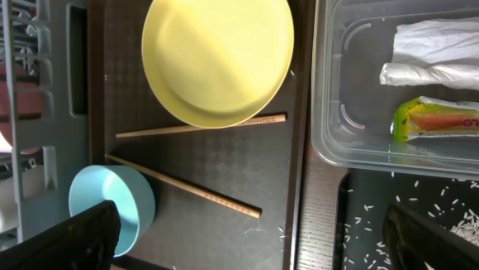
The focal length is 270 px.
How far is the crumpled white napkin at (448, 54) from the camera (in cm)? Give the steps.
Real size ≈ 5.5 cm
Opposite edges: (446, 85), (452, 19)
Apparent size = sqrt((452 - 446)^2 + (85 - 19)^2) = 66 px
Distance from the camera = focal length * real size / apparent size = 270 * 5.5 / 66 = 22.5 cm
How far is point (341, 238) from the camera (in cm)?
28.4
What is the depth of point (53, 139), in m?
0.345
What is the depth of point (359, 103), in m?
0.265
